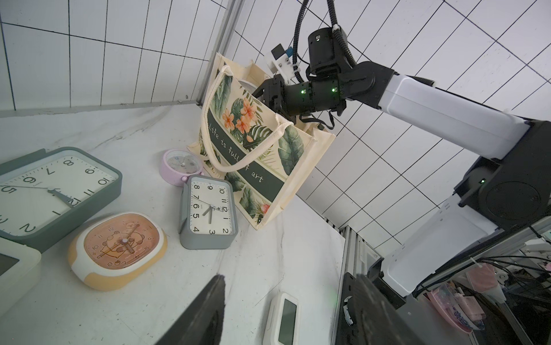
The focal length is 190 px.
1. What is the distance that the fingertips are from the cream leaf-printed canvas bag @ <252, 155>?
Approx. 0.299 metres
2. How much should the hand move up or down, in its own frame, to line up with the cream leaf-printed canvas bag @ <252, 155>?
Down: 0.053 metres
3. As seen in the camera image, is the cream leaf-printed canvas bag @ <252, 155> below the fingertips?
No
